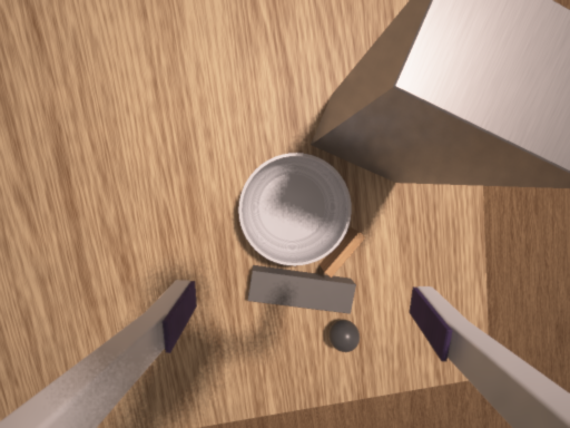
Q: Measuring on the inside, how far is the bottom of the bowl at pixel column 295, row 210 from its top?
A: 4 centimeters
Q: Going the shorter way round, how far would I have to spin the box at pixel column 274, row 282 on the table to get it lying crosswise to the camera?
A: 9 deg
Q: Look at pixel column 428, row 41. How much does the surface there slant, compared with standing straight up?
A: 90 deg
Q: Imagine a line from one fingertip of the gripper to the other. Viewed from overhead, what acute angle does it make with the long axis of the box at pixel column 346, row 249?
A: 51 deg
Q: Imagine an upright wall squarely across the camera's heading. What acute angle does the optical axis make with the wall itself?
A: 8 deg
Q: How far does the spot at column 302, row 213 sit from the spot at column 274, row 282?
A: 9 centimeters
